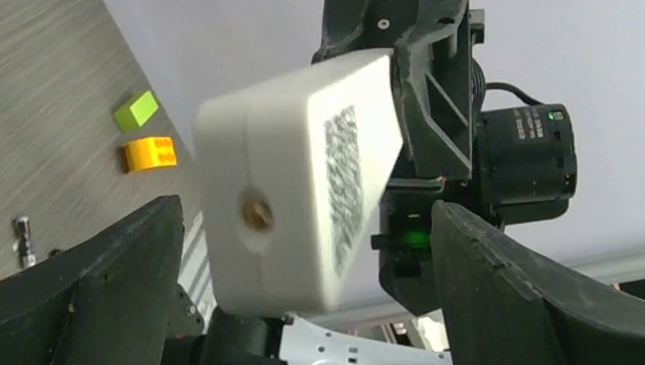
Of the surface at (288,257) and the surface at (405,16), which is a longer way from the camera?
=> the surface at (405,16)
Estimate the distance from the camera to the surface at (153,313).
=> 4.8 inches
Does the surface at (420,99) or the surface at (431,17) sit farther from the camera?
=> the surface at (431,17)
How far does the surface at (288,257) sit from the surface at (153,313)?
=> 1.8 inches
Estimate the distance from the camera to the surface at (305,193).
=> 3.4 inches
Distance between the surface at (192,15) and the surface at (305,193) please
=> 25.3 inches
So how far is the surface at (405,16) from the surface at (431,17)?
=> 1.1 inches
